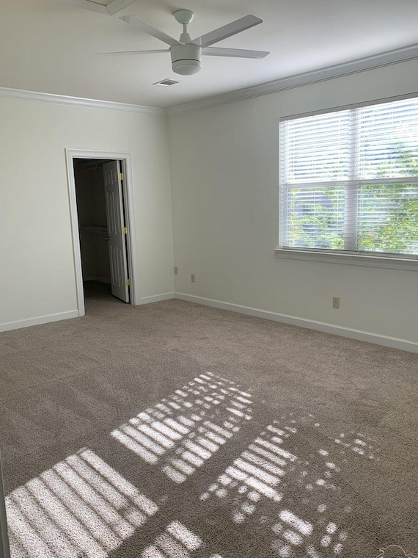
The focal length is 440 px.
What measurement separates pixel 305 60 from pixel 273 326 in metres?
2.71

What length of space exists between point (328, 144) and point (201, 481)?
3.40 metres

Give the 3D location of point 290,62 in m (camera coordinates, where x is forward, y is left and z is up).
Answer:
(4.01, -0.75, 1.98)

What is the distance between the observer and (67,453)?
8.58ft

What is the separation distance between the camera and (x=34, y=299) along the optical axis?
17.0 feet

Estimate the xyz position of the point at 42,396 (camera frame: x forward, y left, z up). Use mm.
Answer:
(3380, 1274, -899)

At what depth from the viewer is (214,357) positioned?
4106mm

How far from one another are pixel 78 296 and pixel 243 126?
290 cm

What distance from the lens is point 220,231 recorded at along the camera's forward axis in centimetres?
567

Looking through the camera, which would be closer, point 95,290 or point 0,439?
point 0,439

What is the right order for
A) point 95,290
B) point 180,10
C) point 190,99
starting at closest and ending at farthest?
1. point 180,10
2. point 190,99
3. point 95,290

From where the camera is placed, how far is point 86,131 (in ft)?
17.7

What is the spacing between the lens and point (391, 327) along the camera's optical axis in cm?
414

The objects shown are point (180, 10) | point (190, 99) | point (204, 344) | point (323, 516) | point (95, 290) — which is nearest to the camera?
point (323, 516)

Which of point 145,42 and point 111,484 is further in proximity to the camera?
point 145,42

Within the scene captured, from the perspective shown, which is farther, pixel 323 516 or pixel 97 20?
pixel 97 20

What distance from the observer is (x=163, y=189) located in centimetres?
625

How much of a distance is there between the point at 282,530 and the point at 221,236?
406 centimetres

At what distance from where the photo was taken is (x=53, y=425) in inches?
116

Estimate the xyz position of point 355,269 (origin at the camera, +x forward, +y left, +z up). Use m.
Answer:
(4.31, -1.44, 0.10)

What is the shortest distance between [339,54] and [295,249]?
1935 mm

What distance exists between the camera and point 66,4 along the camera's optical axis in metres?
2.64

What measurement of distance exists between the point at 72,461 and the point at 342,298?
9.90 ft
